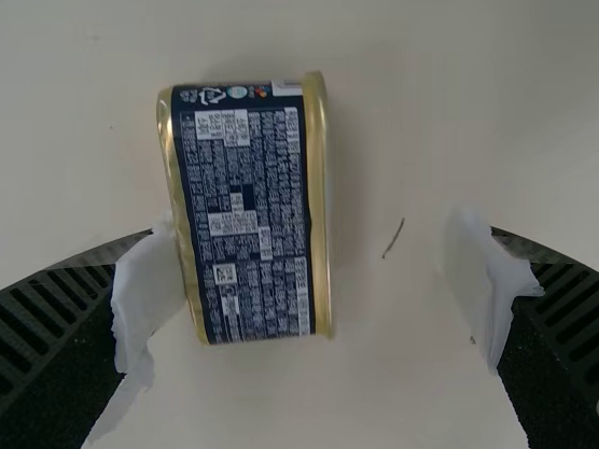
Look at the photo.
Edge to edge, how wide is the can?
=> 4.8cm.
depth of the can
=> 12.6cm.
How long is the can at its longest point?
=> 8.7cm.
